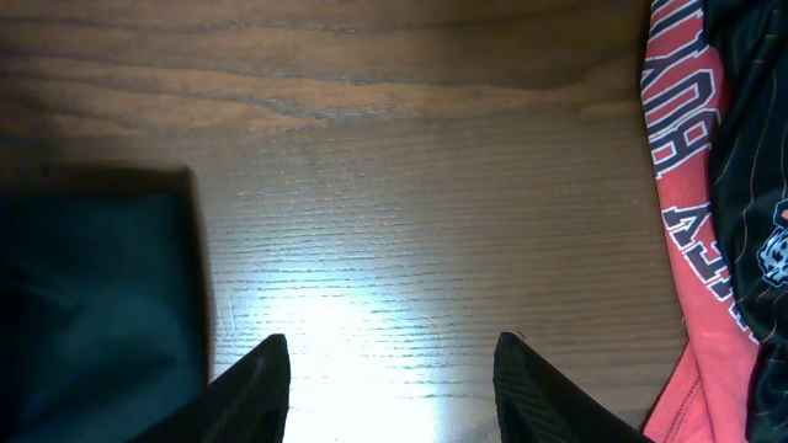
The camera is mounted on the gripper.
Tell me how to nudge the arm so it's aiming right at the red garment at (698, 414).
A) left: 18.8 centimetres, then up: 13.8 centimetres
B) right: 18.8 centimetres, then down: 13.8 centimetres
C) right: 18.8 centimetres, then up: 13.8 centimetres
D) left: 18.8 centimetres, then down: 13.8 centimetres
B) right: 18.8 centimetres, then down: 13.8 centimetres
Going 7 centimetres along the direction the fingers point: short of the red garment still?
A) No
B) Yes
B) Yes
